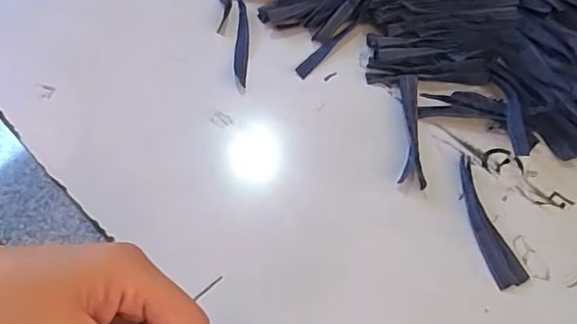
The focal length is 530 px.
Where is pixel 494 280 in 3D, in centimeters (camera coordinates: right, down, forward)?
(12.5, 7.2, 32.1)

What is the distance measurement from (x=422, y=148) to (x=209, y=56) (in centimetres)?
17.3

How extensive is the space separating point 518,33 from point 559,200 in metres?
0.134

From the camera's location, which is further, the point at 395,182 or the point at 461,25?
the point at 461,25

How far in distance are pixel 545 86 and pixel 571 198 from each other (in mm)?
83

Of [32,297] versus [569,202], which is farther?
[569,202]

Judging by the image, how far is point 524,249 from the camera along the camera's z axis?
333 mm

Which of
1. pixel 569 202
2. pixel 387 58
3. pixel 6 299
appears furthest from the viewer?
pixel 387 58

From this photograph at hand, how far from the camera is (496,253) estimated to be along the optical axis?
328 millimetres

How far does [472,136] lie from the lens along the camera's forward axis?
1.225ft

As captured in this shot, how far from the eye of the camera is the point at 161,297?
232 mm

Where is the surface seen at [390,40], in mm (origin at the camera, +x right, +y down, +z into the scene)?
(77, -92, 403)

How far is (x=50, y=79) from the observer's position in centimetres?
39.4

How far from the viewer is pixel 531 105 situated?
37.1 cm

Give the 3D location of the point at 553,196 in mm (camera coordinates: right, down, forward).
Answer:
(174, 23, 349)

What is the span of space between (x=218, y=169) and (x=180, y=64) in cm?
9.6

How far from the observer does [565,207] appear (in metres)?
0.347

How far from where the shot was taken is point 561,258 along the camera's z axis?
12.97 inches

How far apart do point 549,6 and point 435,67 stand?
0.108 metres

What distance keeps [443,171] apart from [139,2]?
10.83 inches

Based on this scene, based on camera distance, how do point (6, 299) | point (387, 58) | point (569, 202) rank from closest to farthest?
point (6, 299) < point (569, 202) < point (387, 58)

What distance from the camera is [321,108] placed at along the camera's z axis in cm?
38.3

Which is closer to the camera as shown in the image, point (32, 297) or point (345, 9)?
point (32, 297)
